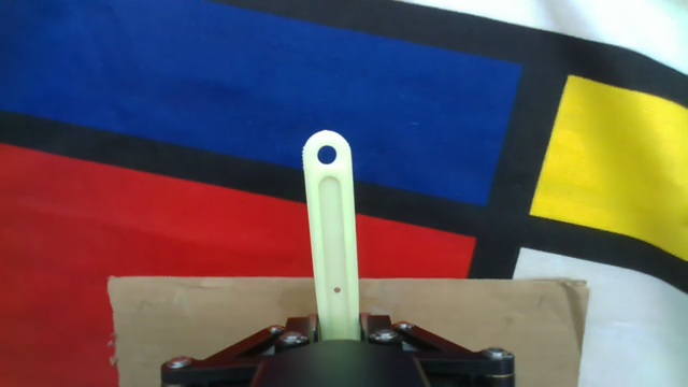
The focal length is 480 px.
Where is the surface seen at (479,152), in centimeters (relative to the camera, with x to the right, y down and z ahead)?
(7.7, -2.2, 28.3)

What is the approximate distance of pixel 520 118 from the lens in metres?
0.28

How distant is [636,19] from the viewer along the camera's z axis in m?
0.27

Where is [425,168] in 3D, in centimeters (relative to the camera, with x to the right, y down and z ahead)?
(4.6, -1.2, 28.6)

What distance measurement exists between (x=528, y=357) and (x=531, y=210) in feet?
0.30

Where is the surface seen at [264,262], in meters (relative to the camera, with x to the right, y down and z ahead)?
(-0.051, 0.045, 0.298)

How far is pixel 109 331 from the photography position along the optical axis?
1.013 feet

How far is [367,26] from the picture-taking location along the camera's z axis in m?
0.27

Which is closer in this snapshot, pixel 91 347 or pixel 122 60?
pixel 122 60

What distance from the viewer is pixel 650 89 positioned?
270mm

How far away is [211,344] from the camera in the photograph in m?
0.30

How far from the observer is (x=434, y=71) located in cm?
27.6

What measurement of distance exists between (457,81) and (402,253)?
0.11m

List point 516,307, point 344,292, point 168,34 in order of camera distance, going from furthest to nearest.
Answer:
point 516,307 > point 168,34 > point 344,292

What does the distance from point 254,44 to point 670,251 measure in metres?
0.27

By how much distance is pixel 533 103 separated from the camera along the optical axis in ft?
0.91

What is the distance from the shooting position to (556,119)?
0.913 feet

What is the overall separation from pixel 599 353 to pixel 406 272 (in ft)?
0.43

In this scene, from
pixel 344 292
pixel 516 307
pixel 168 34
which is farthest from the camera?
pixel 516 307

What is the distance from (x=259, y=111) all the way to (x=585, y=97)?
18.5cm

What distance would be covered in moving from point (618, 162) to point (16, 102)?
0.35 meters

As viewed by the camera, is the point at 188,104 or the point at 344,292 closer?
the point at 344,292
